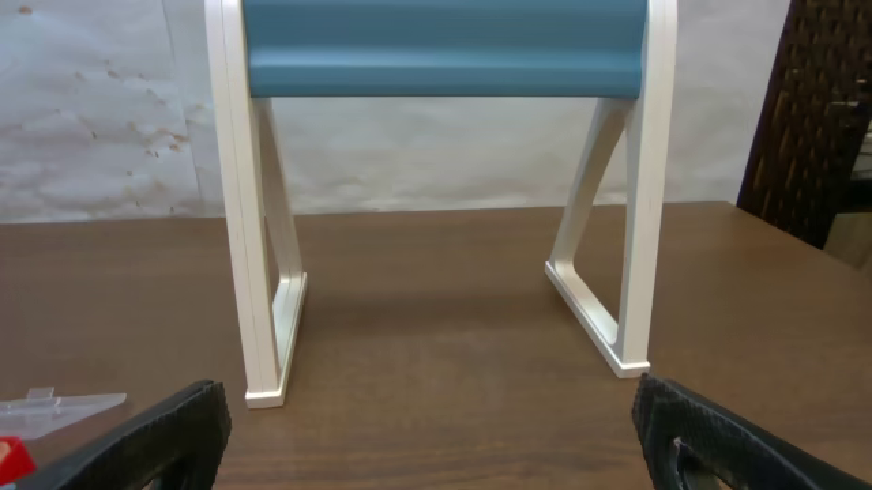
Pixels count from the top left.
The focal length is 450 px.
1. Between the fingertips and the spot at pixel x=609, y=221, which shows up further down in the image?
the fingertips
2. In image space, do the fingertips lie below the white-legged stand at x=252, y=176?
yes
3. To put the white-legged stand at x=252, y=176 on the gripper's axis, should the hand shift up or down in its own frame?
down
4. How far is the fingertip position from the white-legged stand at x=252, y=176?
23.2cm
